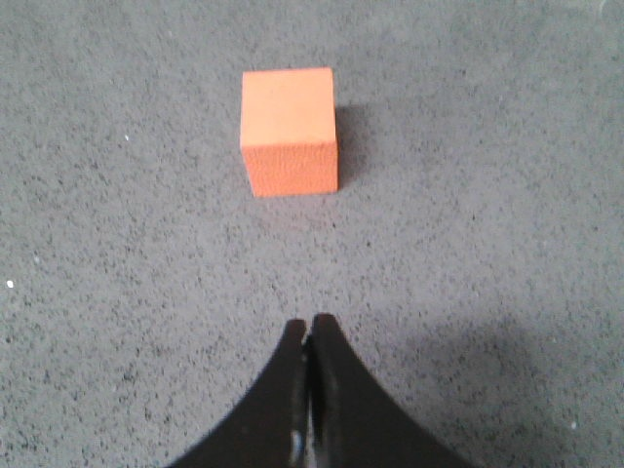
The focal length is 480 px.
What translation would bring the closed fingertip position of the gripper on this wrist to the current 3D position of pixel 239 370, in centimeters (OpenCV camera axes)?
(-4.4, 5.5, 16.9)

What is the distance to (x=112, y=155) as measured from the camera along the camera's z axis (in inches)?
14.43

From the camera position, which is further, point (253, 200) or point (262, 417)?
point (253, 200)

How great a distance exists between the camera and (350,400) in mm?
78

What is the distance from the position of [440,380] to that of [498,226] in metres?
0.11

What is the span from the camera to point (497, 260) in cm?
31.0

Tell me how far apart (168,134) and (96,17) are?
0.542 feet

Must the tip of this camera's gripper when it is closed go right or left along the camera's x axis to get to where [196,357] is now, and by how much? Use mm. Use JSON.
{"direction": "left", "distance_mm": 71}

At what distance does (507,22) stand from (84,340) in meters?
0.41

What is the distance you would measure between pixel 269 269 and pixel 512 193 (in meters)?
0.17

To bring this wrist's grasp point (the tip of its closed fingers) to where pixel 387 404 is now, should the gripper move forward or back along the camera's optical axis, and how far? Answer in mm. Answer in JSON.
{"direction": "back", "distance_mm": 39}

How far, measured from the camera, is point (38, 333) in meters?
0.30

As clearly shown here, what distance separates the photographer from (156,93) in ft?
1.30

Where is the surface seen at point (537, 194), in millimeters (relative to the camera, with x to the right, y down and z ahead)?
(157, -19, 332)

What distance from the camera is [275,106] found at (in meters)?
0.30

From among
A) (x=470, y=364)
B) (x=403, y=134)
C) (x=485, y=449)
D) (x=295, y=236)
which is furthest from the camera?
(x=403, y=134)

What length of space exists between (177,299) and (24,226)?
0.13m

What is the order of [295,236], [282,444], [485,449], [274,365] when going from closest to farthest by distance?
[282,444] → [274,365] → [485,449] → [295,236]

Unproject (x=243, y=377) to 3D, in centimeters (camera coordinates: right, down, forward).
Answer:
(-3.9, 9.1, 28.3)

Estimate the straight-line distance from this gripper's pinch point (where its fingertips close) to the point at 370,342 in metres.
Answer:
0.18

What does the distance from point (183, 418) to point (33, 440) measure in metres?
0.09

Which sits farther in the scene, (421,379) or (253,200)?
(253,200)

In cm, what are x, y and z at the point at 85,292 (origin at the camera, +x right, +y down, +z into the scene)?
(-14.5, 4.5, 31.4)

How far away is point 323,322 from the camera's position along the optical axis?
108mm

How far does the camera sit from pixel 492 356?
0.924ft

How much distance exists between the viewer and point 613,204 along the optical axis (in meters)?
0.33

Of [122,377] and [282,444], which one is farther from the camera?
[122,377]
